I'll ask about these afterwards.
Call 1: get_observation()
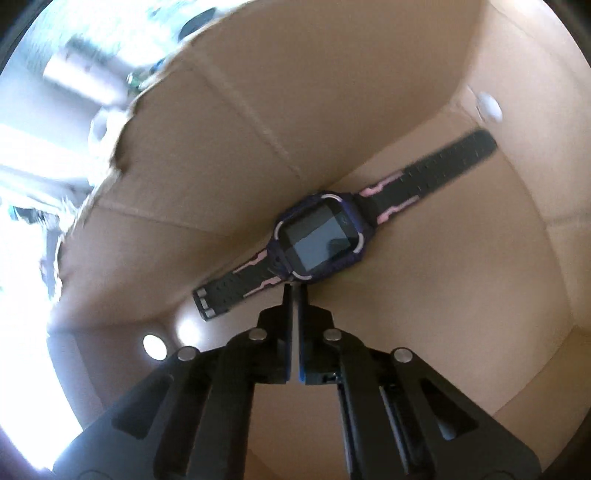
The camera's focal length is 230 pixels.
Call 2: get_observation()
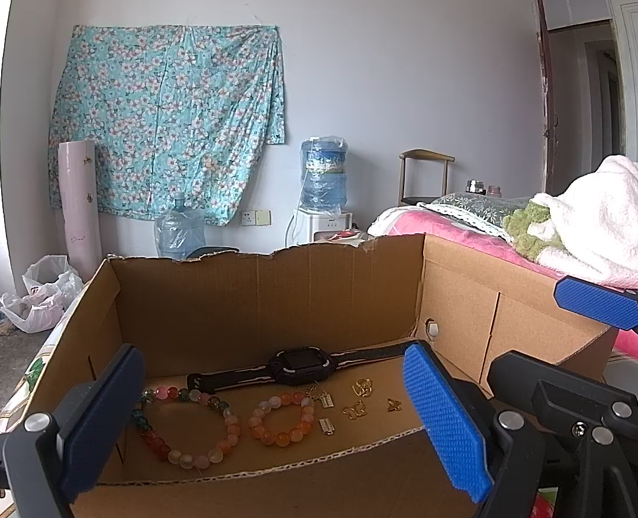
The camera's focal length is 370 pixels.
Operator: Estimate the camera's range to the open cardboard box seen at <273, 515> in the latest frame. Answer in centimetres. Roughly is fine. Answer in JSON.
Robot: {"value_cm": 10}
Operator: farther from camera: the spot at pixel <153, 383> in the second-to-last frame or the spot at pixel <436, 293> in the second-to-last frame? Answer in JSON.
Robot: {"value": "spot at pixel <436, 293> in the second-to-last frame"}
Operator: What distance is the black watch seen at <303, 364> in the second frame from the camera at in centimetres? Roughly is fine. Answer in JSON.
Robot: {"value_cm": 30}
